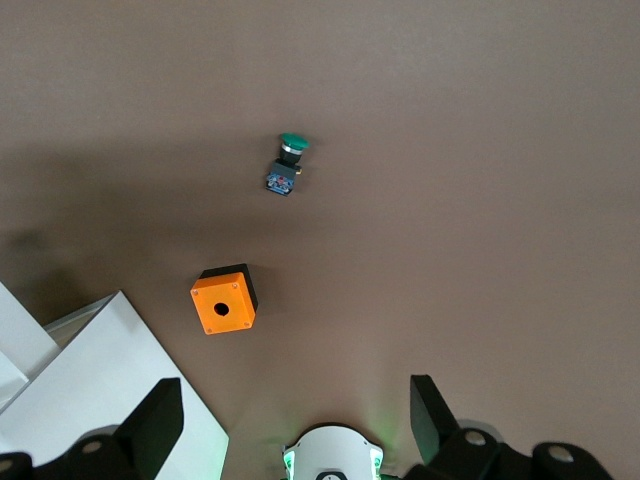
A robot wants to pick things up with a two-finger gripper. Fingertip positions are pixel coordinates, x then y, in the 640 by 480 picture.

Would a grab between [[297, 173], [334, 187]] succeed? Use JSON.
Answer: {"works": false, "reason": "finger_hits_object"}

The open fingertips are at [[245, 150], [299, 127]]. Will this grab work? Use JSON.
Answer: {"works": false, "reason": "slips"}

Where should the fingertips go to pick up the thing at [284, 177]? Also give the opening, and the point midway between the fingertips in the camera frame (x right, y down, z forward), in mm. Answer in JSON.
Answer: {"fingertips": [[268, 156], [308, 171]], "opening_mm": 58, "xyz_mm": [-47, -108, 536]}

